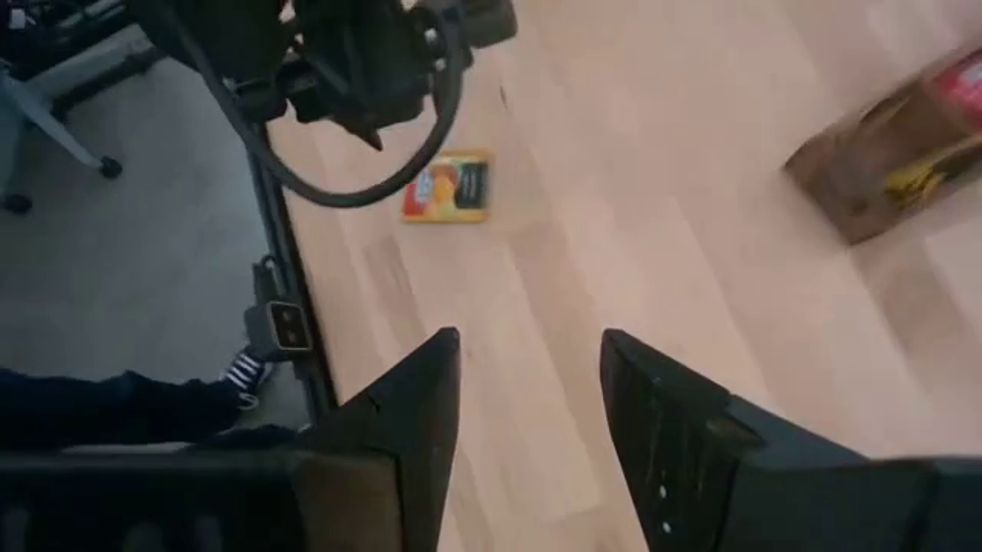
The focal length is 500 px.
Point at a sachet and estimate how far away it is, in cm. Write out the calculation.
Location: (447, 189)
Opposite edges: (446, 152), (446, 223)
Span in pixels = 223 - 152 = 71 px
Real span: about 6.6 cm
Depth = focal length * real span / span in pixels = 500 * 6.6 / 71 = 46.5 cm
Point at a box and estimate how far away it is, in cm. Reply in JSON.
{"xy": [893, 141], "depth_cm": 37.0}
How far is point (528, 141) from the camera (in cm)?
44.0
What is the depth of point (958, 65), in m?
0.335
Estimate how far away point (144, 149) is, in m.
1.640
